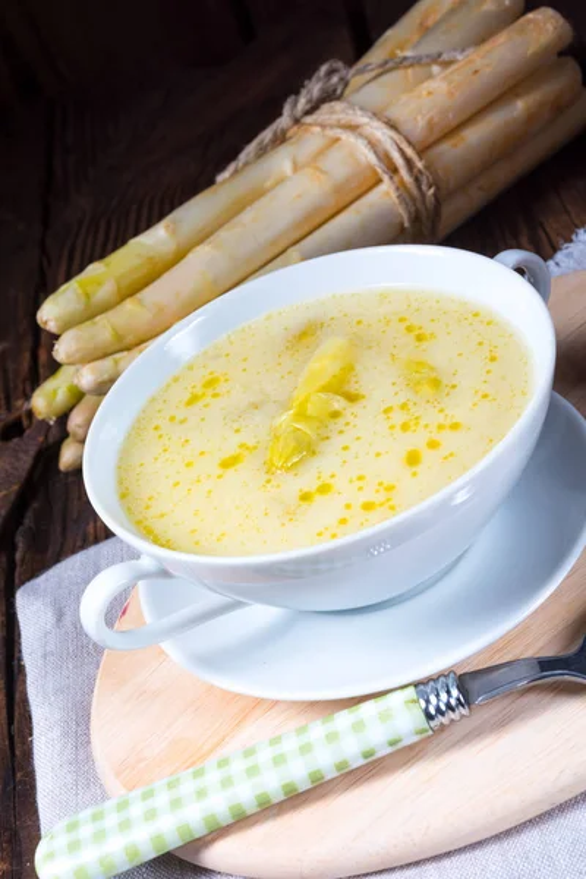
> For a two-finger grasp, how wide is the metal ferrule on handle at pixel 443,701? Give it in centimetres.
My estimate is 1.0 centimetres.
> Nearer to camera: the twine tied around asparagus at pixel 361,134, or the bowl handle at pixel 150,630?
The bowl handle, it seems.
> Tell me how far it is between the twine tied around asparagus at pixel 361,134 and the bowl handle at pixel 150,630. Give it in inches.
My estimate is 10.1 inches.
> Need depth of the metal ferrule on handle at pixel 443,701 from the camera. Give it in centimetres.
The depth is 39.6 centimetres.
